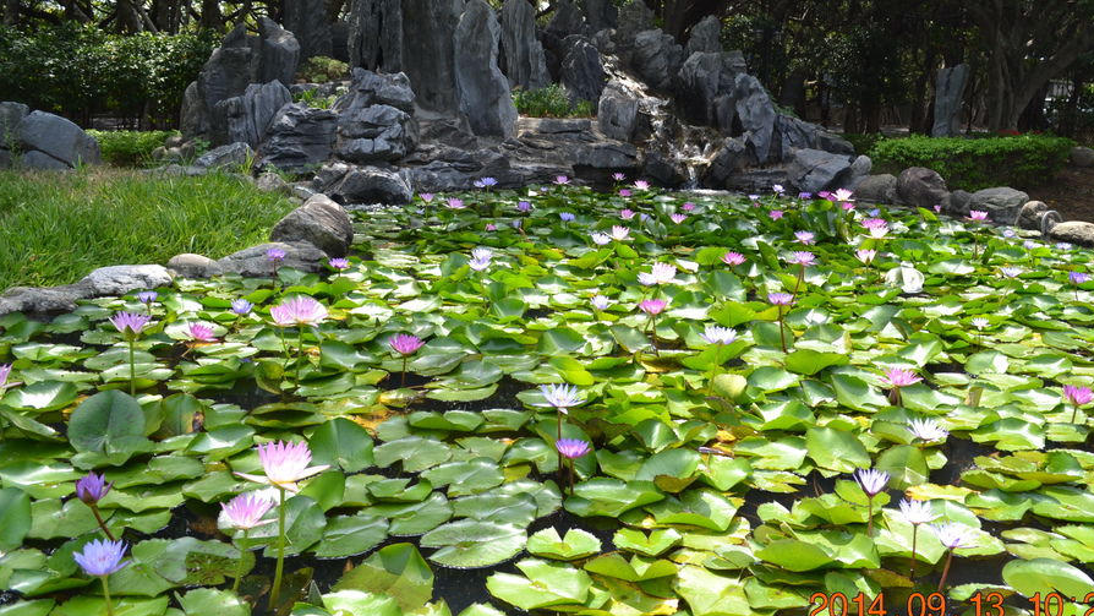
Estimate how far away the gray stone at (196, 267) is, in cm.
440.2
